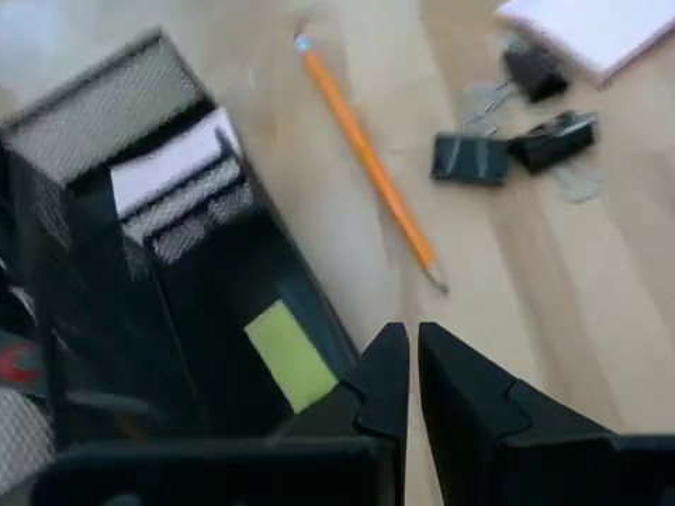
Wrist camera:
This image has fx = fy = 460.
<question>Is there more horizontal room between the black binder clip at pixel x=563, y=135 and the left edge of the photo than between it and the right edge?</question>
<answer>yes</answer>
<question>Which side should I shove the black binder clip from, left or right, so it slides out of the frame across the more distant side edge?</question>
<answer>right</answer>
